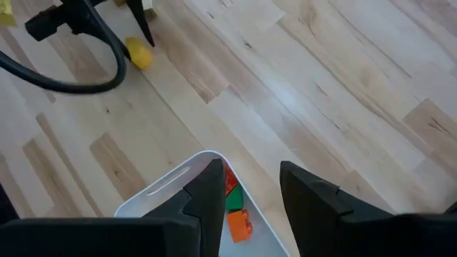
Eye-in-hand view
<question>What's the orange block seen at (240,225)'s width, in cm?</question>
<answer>2.4 cm.</answer>
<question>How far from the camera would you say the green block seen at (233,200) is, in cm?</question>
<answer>27.7 cm.</answer>
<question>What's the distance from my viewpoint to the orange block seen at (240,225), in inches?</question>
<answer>10.6 in.</answer>
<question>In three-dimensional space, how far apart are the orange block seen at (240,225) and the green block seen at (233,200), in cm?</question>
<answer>2.9 cm.</answer>
